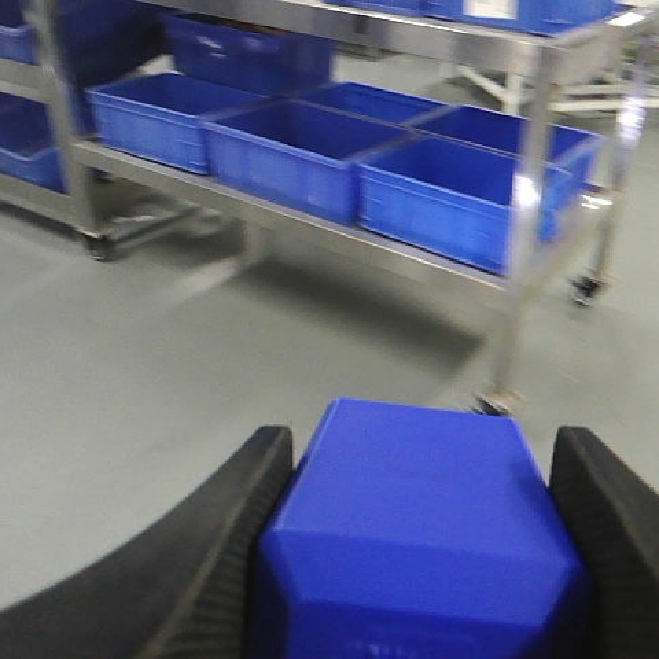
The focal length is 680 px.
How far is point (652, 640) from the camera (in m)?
0.073
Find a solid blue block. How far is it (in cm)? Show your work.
Position in the image: (416, 541)
Endpoints: (267, 529), (563, 529)
Size in the image = 563 − 267 = 296 px
True size ≈ 4.4 cm
Depth = focal length × true size ÷ size in the image = 680 × 4.4 ÷ 296 = 10.1 cm
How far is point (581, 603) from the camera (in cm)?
9.4
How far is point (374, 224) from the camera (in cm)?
164.0
